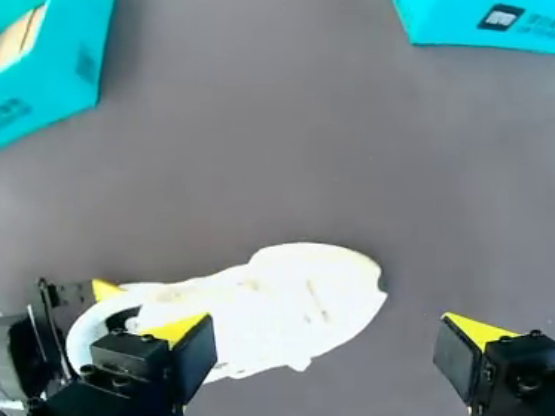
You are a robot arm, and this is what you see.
Please tell me the depth of the point at (484, 101) as seen from the camera. Use millimetres. Leave out the unit.

314

Estimate the distance between the camera and the point at (380, 112). Use millimetres. Leave out the unit.

320

Kindly provide the distance between the point at (380, 112) and the point at (372, 415). Use millimetres. Leave out the unit.

342

how far apart the point at (359, 398) and the point at (484, 101)
Use millimetres. Leave out the unit.

386

How far is the point at (368, 204) from me, looking through this camera (millimetres)? Leave out the unit.

310

Checking: how far is the point at (359, 398) from my camera right now (millimetres)? Leave out the unit.

286

Is the point at (372, 415) less than 600 mm from the camera? Reply YES or NO.

YES

